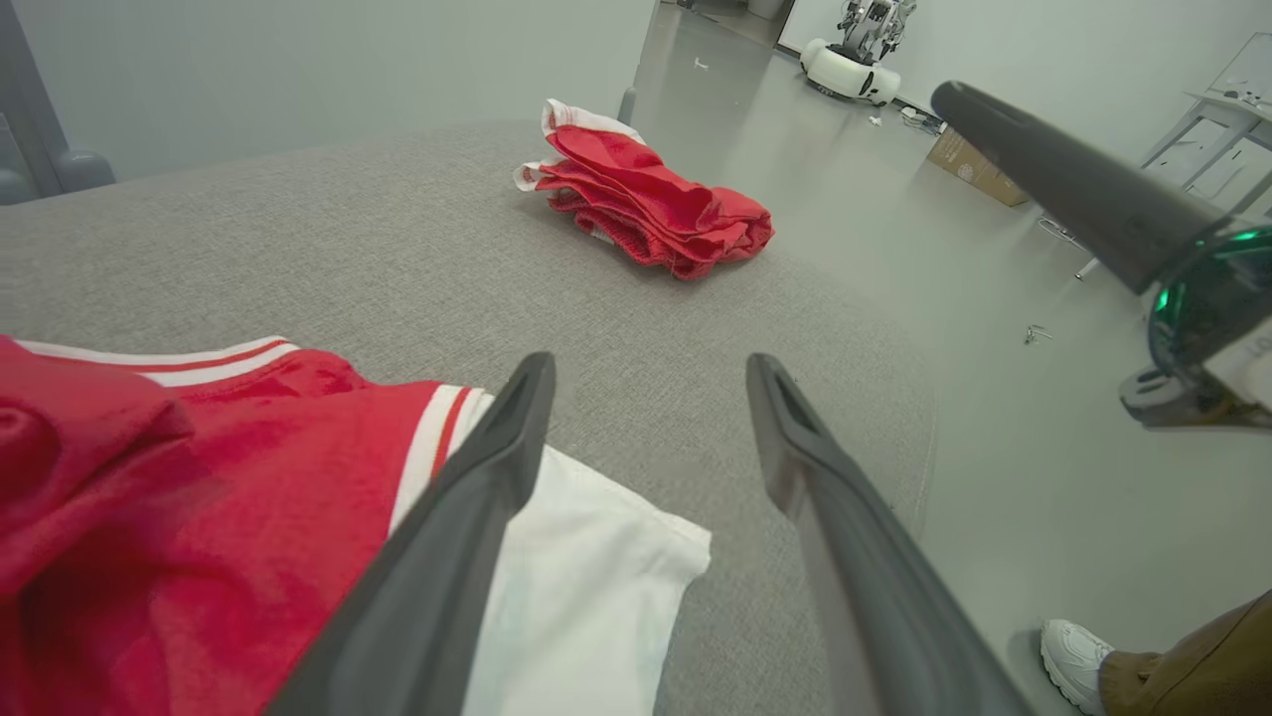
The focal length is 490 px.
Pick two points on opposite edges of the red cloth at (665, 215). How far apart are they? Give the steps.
Actual span ~ 15.2 cm
Edge pixels: (560, 161), (746, 257)
Span in the image = sqrt((746 - 560)**2 + (257 - 161)**2) = 209 px
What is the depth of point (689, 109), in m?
2.057
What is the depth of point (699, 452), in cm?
24.1
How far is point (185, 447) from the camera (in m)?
0.135
